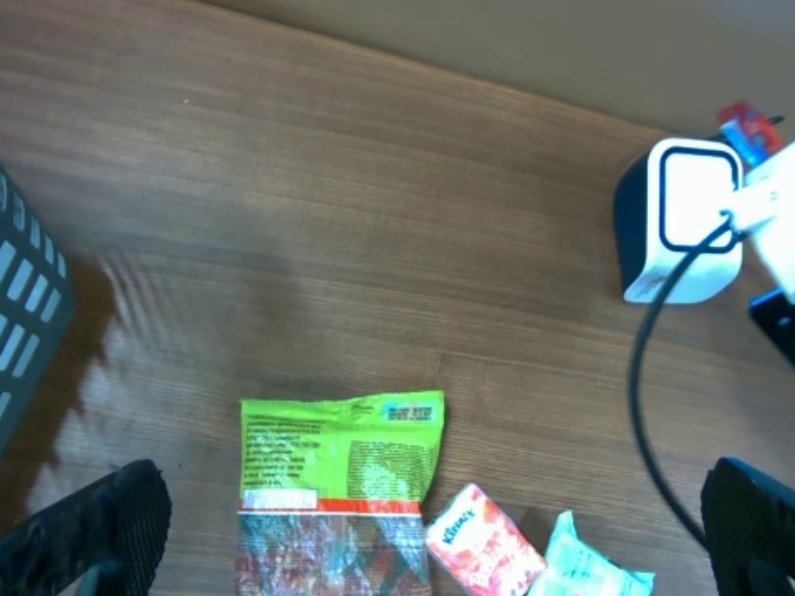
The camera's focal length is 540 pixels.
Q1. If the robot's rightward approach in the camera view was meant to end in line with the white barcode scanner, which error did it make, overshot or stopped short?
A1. Stopped short

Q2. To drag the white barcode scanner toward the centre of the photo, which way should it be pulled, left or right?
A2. Left

